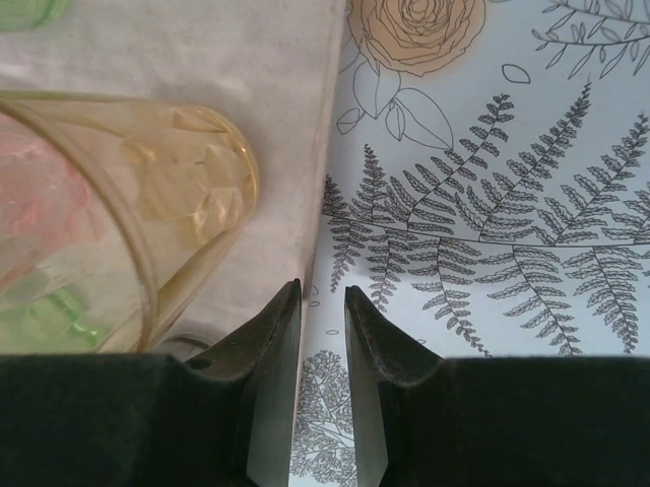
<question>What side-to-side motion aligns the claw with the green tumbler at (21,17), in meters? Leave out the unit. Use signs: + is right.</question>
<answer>-0.114</answer>
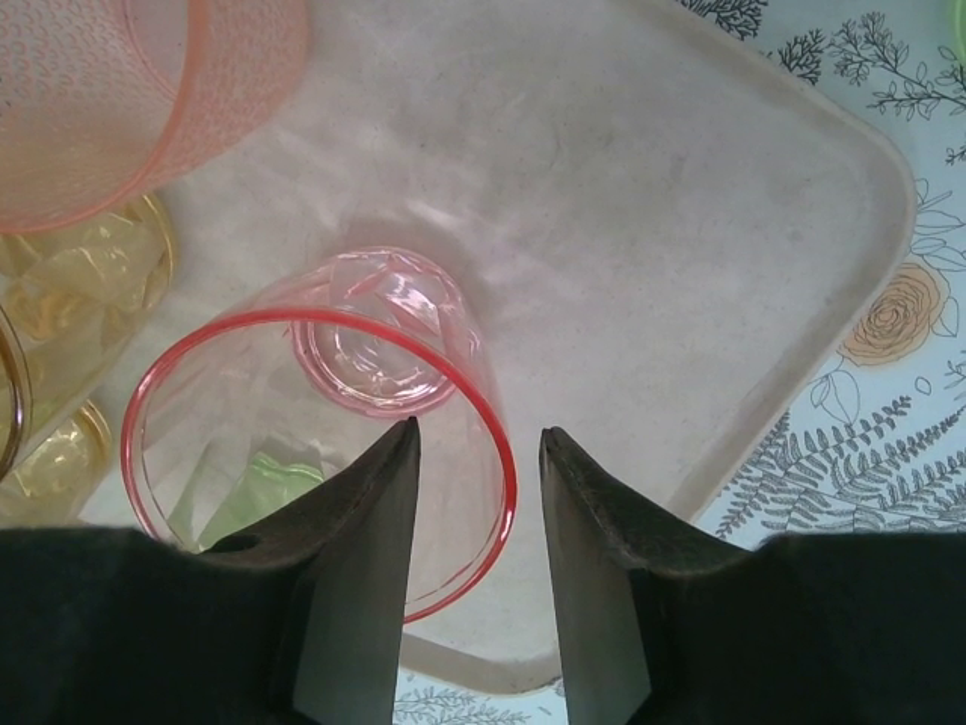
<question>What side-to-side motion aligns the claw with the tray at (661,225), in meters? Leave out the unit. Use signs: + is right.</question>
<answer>+0.058</answer>
